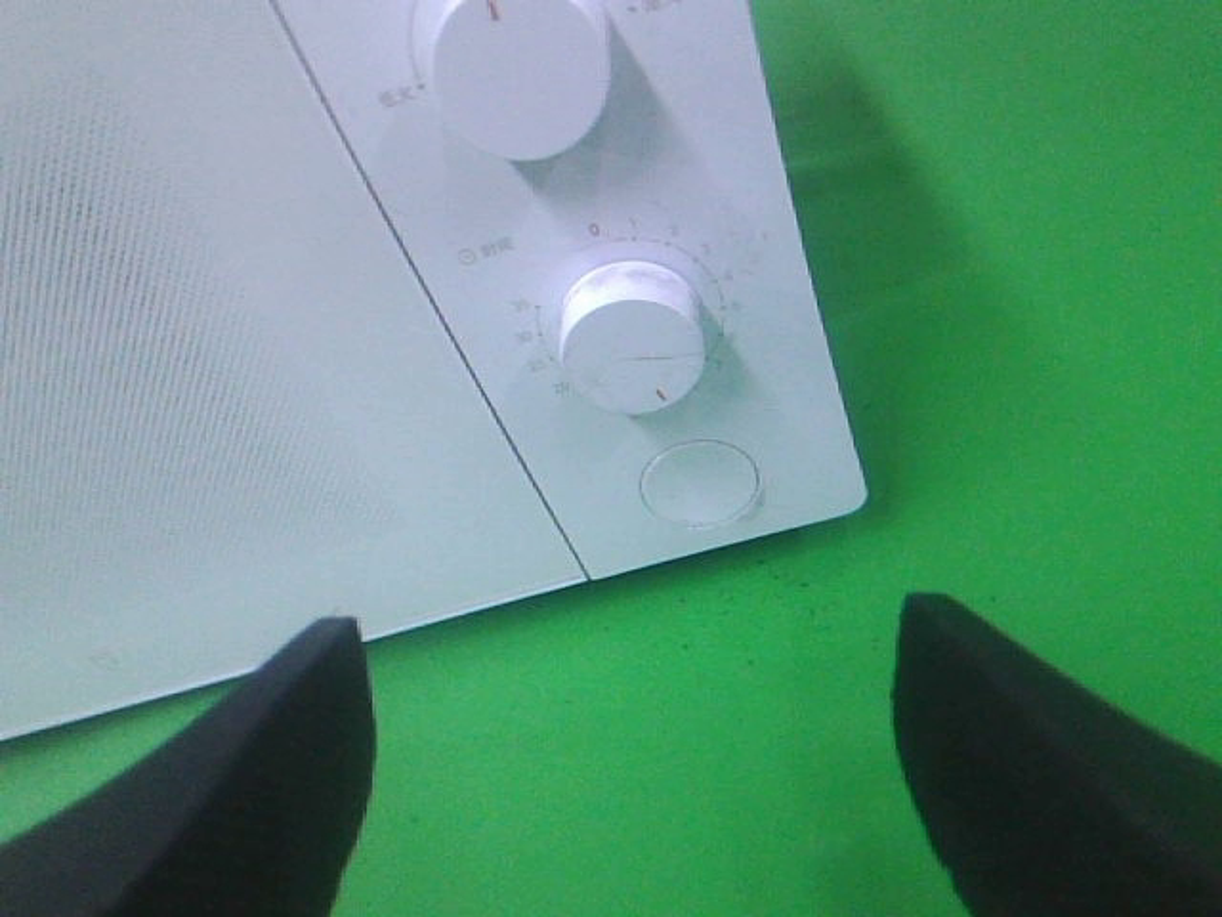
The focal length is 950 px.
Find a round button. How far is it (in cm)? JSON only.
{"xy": [701, 484], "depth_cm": 28.6}
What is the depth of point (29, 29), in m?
0.206
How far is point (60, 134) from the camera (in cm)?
22.1
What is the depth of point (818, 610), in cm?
29.4
